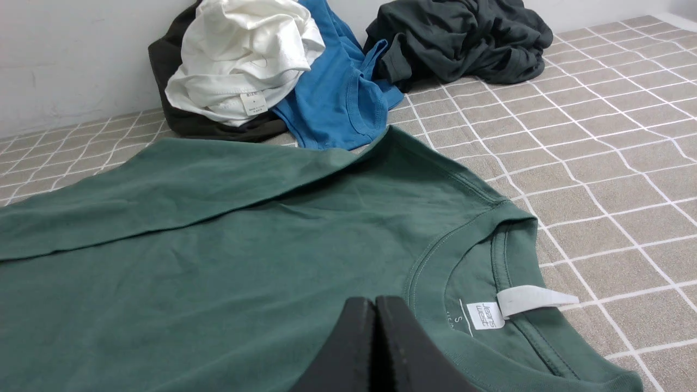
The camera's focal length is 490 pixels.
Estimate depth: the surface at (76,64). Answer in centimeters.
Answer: 70.8 cm, roughly.
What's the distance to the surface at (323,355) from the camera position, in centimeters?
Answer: Somewhere near 8.7 cm.
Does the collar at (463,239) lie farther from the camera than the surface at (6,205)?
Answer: no
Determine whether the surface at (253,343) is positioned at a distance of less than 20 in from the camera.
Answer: yes
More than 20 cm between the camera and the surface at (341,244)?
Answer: yes
